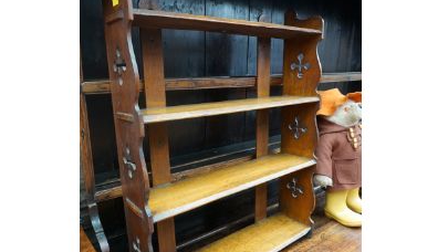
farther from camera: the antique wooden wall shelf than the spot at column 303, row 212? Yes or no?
no
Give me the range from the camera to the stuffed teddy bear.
approx. 1.40 meters
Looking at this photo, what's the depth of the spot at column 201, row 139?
approx. 1.32 meters
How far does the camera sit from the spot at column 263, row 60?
approx. 1.26 meters
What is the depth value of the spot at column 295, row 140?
approx. 1.35 meters
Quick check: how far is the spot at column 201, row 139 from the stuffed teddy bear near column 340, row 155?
approx. 0.55 meters
